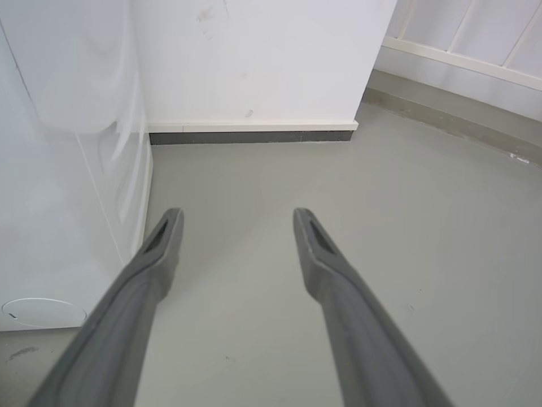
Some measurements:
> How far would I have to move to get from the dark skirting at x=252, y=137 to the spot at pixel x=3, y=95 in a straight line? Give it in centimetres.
~79 centimetres
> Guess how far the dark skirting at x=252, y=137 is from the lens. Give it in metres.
~0.93 metres
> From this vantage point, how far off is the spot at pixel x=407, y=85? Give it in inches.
~53 inches
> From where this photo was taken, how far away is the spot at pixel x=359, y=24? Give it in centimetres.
~78 centimetres
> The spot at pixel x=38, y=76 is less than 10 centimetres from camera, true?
No
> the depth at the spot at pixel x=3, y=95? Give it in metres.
~0.17 metres
